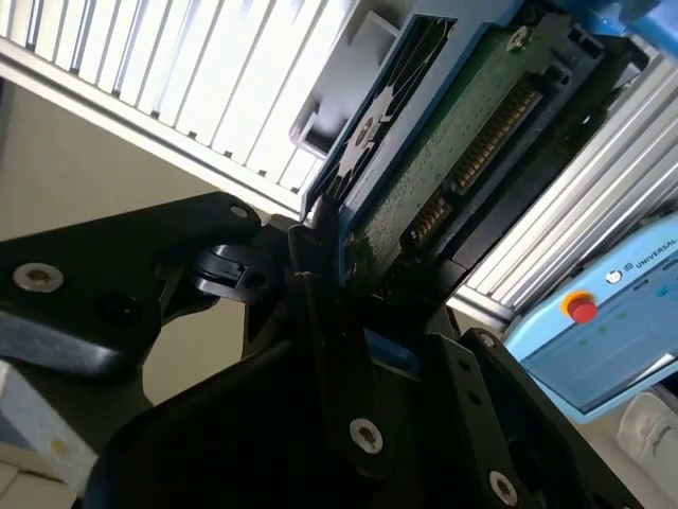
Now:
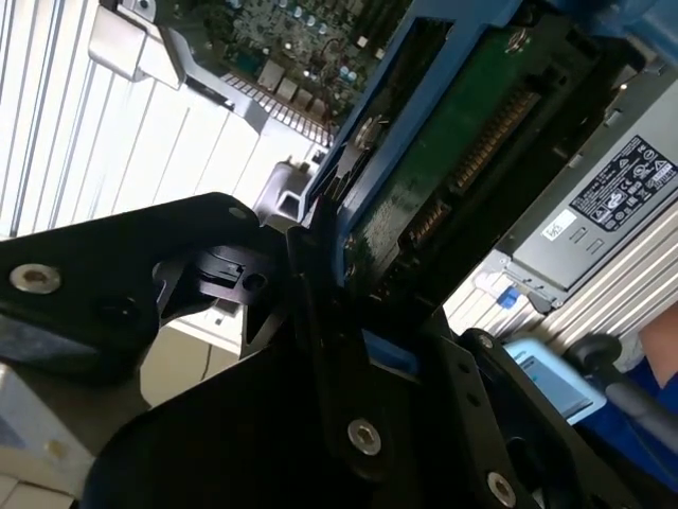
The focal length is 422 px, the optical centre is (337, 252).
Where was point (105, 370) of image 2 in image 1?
on the gripper
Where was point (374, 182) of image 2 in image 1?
moved
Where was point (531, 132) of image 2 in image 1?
moved
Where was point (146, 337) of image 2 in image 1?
on the gripper
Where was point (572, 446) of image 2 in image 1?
on the gripper
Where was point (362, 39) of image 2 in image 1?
out of view
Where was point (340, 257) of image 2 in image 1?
moved
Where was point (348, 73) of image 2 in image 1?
out of view
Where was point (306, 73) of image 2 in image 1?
out of view
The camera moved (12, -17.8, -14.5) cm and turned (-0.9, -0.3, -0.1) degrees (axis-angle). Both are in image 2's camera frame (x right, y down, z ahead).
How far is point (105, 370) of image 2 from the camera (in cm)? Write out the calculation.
Match in image 1: it moves with the camera, so can't triangulate
Estimated depth ~ 6.5 cm
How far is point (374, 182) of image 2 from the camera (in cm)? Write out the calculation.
Match in image 1: it moved, so can't triangulate
Estimated depth ~ 12.0 cm
